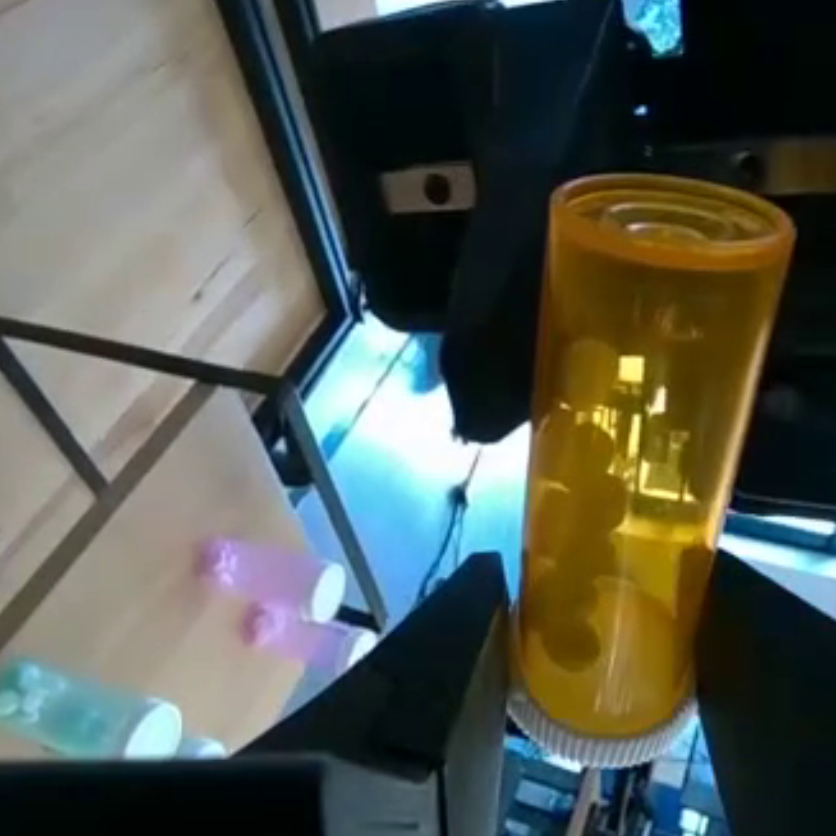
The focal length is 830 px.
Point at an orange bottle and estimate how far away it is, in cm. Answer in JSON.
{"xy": [635, 456], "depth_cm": 8.5}
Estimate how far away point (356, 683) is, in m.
0.069
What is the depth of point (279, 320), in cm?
64.6
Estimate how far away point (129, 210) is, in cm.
48.2
